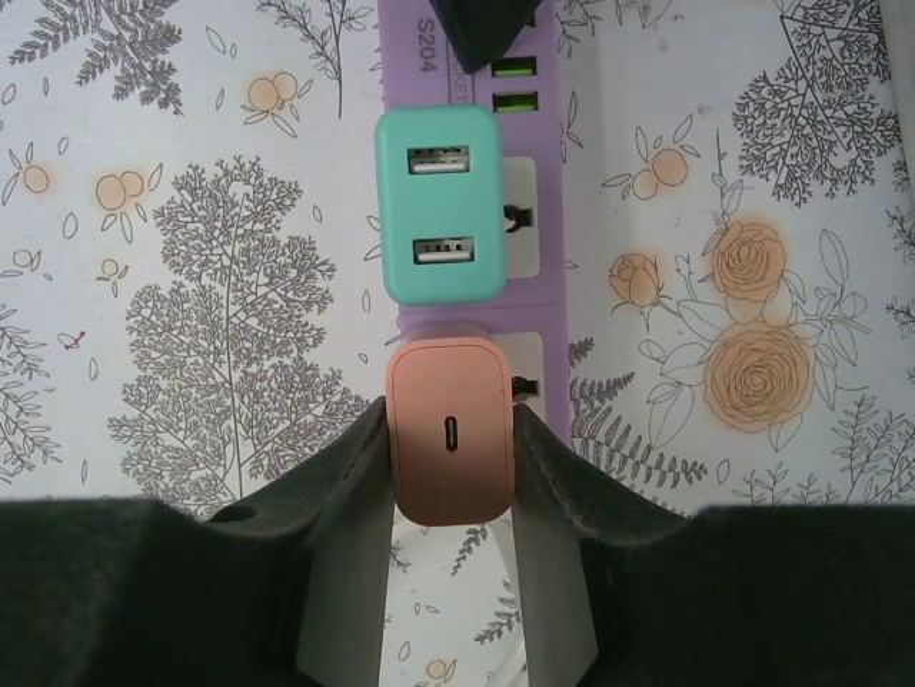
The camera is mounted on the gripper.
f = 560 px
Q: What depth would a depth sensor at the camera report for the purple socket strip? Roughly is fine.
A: Approx. 153 millimetres.
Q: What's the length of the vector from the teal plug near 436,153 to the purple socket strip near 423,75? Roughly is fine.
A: Approx. 54 millimetres.
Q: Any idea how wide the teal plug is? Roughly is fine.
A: Approx. 25 millimetres.
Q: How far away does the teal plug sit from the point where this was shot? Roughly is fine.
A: Approx. 113 millimetres.
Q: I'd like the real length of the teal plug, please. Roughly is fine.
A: Approx. 39 millimetres.
